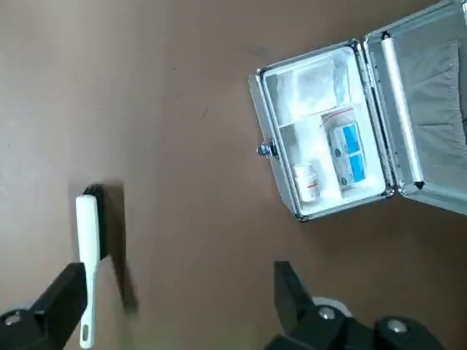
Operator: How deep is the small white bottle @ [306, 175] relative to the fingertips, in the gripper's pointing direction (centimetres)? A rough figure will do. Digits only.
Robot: 35
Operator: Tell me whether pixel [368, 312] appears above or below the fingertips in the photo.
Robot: below
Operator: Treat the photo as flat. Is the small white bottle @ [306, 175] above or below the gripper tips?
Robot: above
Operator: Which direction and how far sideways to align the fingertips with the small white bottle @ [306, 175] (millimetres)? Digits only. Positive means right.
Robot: 172
